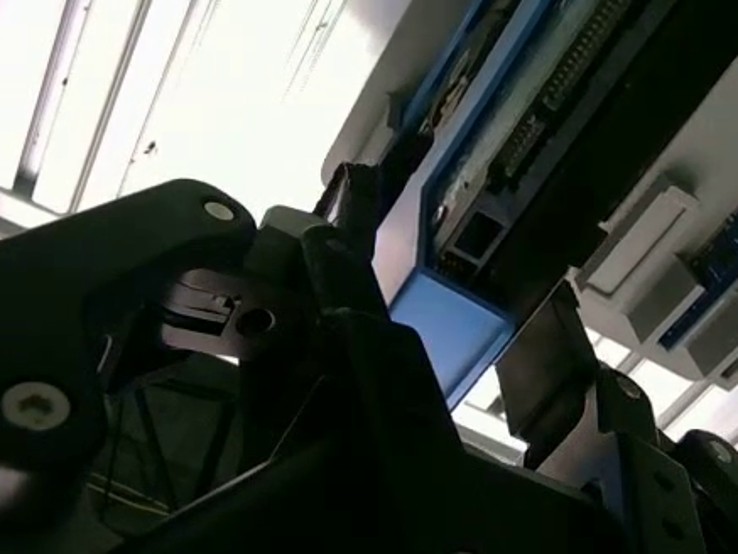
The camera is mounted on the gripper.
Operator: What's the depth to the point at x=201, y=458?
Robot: ~56.2 in
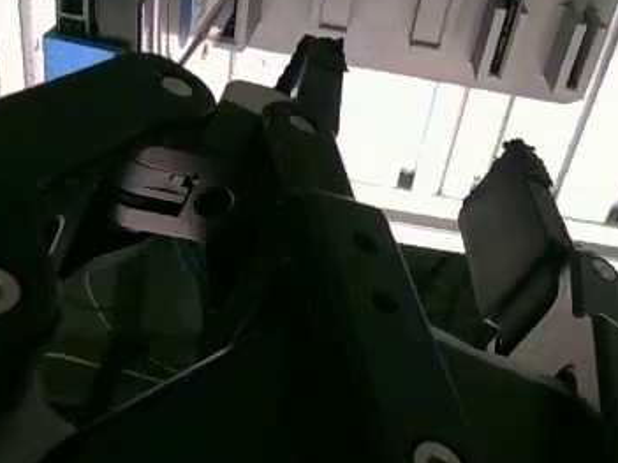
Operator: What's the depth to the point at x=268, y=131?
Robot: ~4.3 in
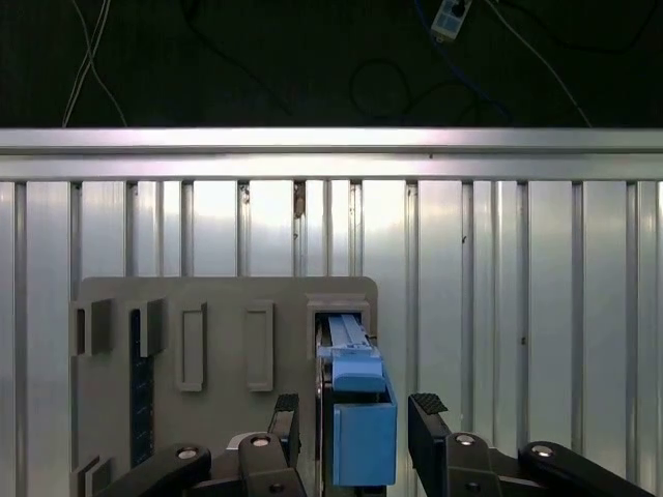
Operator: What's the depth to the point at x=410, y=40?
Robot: ~44.6 in
